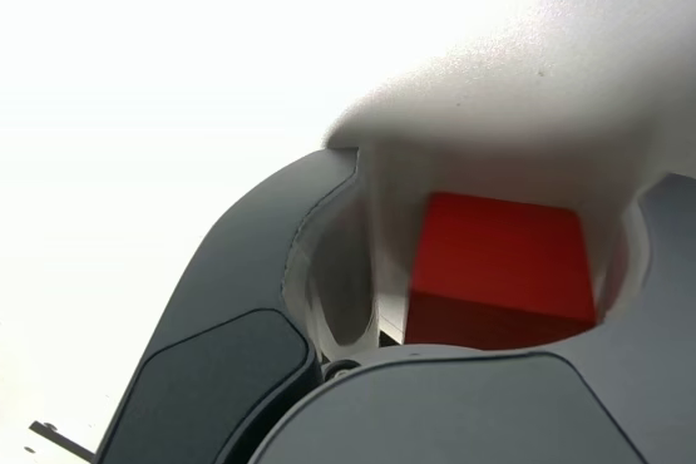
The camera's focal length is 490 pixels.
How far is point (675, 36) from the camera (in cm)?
10.2
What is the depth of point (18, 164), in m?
0.18
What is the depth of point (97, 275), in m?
0.20
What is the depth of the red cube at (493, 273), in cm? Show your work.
Real size ≈ 3.9 cm
Opposite edges: (414, 267), (589, 281)
Size in the image = √((589 - 414)² + (281 - 267)²) = 176 px
Distance = focal length · real size / size in the image = 490 · 3.9 / 176 = 10.9 cm
